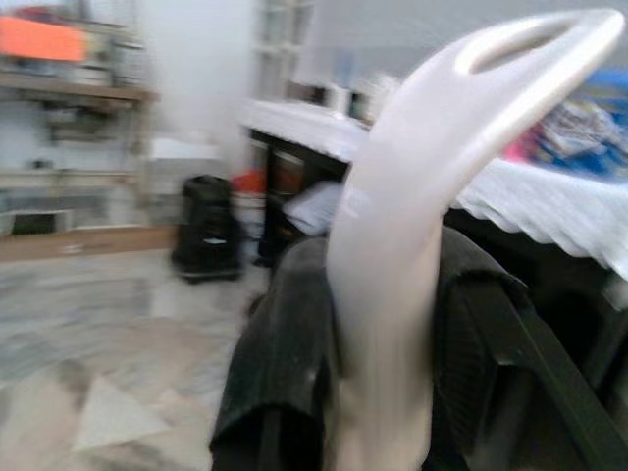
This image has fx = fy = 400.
Input: What's the distance to the spot at [346, 227] from the camera position? Measure in inches. A rough figure will do.
Output: about 3 inches
Input: What's the distance to the spot at [584, 228] from the camera position? Measure in inches. A rough figure will do.
Output: about 25 inches
Input: What's the distance to the spot at [335, 121] from the camera position? Measure in inches. A rough figure will do.
Output: about 43 inches
Input: What's the distance to the spot at [508, 170] from the camera position? Measure in inches. A rough figure will do.
Output: about 29 inches
Input: What's the distance to the spot at [574, 129] from the camera position? Measure in inches. A rough figure will do.
Output: about 27 inches
Input: What's the 3D distance the spot at [346, 227] to the spot at [584, 228]? Measure in inches. A rough figure will do.
Output: about 28 inches
Input: Now find how far the spot at [424, 267] is from the spot at [335, 121]. Measure in inches. A rough figure will do.
Output: about 43 inches
